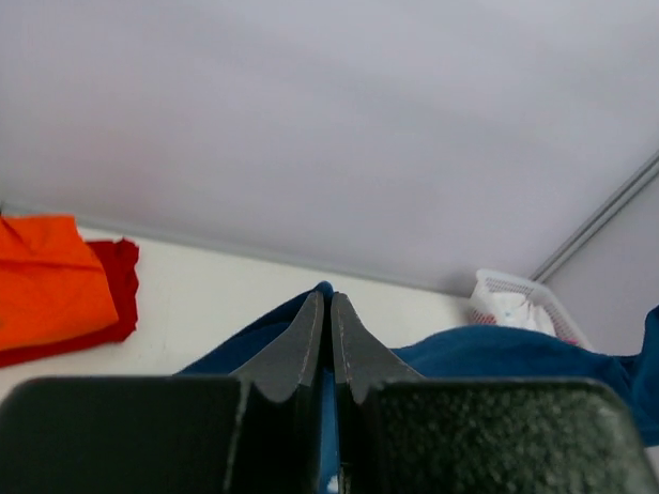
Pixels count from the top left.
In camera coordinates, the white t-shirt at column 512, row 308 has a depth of 102 cm.
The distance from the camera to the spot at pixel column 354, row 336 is 10 cm.
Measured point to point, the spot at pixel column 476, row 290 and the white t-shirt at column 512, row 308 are 12 cm apart.
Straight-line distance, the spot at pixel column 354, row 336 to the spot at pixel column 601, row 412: 7 cm.
